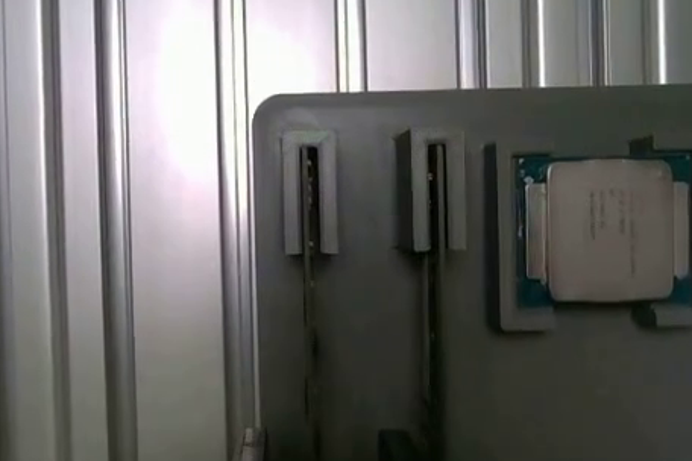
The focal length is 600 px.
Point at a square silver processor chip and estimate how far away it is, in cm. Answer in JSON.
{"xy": [607, 206], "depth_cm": 17.5}
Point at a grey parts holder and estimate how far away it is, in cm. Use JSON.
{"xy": [610, 408], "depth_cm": 18.9}
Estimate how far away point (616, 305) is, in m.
0.189
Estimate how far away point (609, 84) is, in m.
0.196
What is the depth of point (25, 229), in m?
0.199
